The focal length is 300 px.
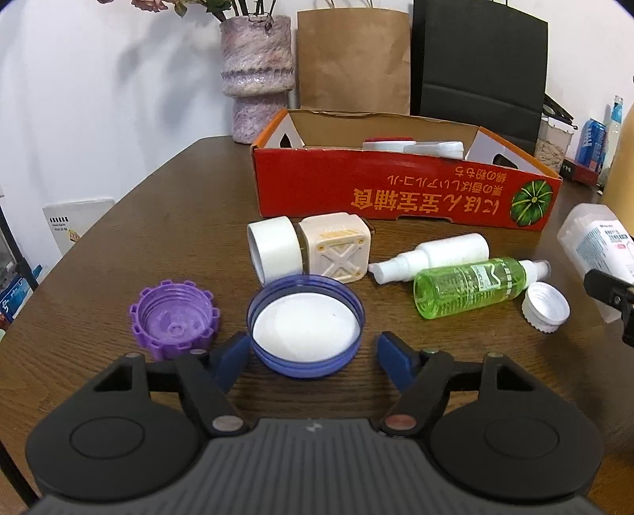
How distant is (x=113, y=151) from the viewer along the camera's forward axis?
2.043 feet

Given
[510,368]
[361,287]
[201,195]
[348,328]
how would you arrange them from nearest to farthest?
[510,368] < [348,328] < [361,287] < [201,195]

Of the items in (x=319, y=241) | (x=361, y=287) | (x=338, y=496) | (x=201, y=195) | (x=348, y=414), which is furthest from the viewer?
(x=201, y=195)

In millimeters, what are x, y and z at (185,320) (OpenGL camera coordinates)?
(-76, -33, -158)

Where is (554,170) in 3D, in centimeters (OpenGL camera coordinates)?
(51.7, 20.3, -46.1)

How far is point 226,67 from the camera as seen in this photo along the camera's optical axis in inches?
15.97

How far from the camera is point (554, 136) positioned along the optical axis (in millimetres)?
413

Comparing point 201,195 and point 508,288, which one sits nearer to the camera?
point 508,288

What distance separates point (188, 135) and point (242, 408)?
65.1 cm

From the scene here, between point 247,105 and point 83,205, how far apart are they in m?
0.684

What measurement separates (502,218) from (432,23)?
0.354 m

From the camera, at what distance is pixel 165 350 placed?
14.3 cm

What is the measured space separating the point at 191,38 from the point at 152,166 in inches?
13.49

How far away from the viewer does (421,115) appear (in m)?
0.439

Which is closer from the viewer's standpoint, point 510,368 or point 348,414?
point 510,368

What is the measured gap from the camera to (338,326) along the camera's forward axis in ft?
0.535

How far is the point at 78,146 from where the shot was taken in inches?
23.80

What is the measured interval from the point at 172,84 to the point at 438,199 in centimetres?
61.9

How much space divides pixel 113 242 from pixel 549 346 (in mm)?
401

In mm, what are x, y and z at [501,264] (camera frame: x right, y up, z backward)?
(129, 0, -177)

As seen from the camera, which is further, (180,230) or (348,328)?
(180,230)

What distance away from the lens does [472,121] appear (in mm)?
429

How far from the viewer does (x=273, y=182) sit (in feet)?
0.845
